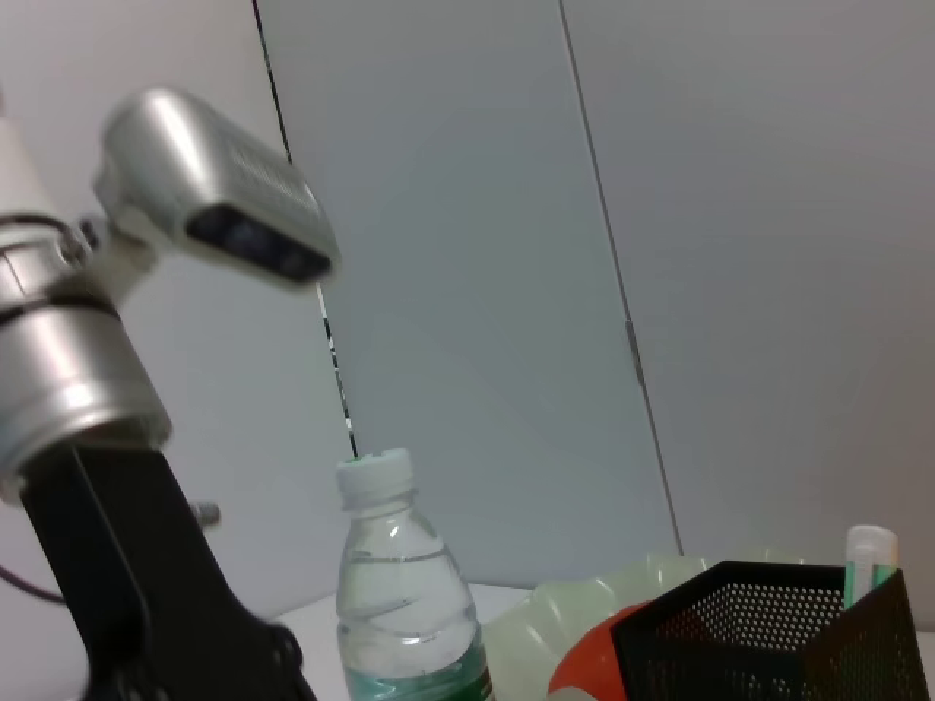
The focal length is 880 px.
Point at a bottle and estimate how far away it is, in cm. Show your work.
Pixel: (402, 615)
Endpoints: (336, 596), (460, 571)
Apparent size = sqrt((460 - 336)^2 + (596 - 571)^2) = 126 px
Physical size: about 5.2 cm
Distance from the camera = focal length * physical size / apparent size = 880 * 5.2 / 126 = 36.3 cm
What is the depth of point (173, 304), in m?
0.86
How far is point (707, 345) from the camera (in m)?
0.60
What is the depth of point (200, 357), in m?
0.87
